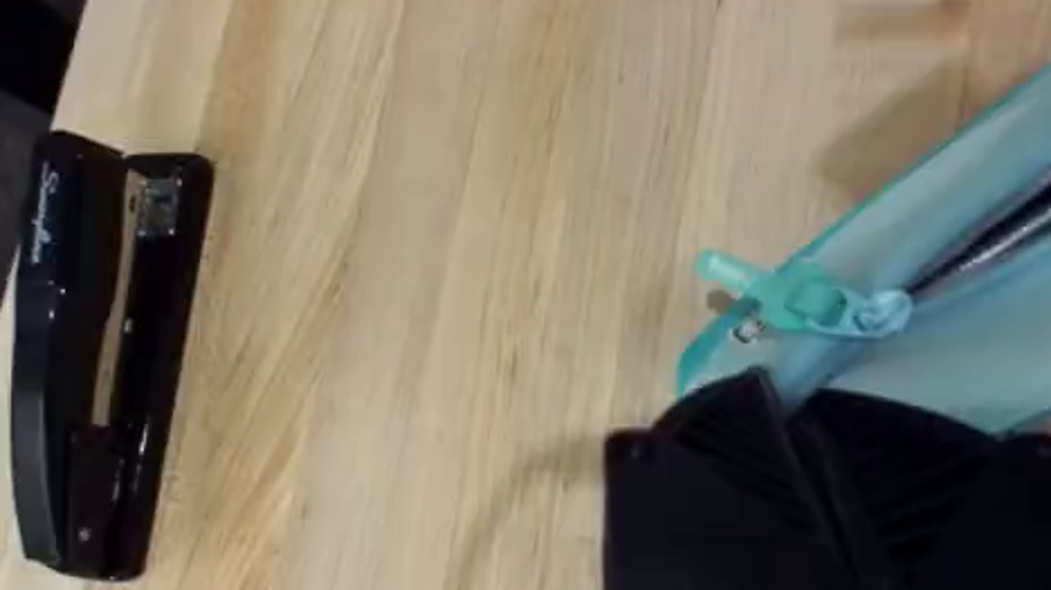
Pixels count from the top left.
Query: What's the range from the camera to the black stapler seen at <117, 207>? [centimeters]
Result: 32.9
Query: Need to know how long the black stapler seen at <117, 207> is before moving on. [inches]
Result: 6.5
